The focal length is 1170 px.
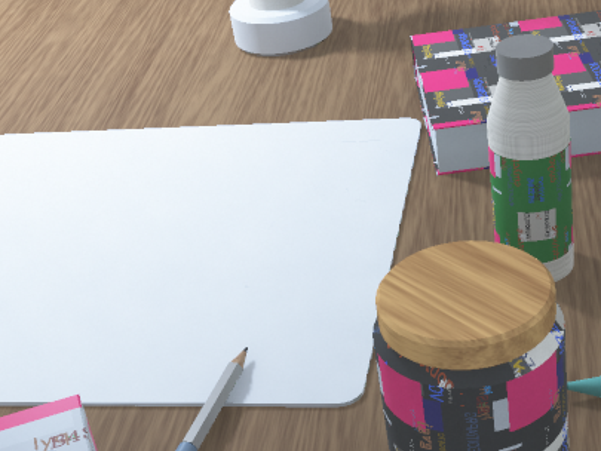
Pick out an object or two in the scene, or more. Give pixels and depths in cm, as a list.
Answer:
- jar [474,384]: 46.1 cm
- bottle [531,155]: 61.5 cm

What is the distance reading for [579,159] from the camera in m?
0.77

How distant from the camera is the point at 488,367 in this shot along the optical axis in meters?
0.46

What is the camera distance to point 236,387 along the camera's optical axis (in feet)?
2.03

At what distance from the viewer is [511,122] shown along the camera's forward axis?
0.61 m

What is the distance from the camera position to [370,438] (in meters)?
0.57

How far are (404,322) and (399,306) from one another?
12 millimetres

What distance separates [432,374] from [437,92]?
37.4 centimetres

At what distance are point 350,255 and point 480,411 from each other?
25.2 centimetres

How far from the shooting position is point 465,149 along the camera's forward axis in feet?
2.53

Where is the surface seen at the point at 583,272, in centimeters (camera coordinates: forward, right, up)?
(66.3, 16.2, -2.7)

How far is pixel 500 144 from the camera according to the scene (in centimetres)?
62.1

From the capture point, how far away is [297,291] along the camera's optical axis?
2.251 feet

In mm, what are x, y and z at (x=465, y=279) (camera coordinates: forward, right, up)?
(490, 69, -23)
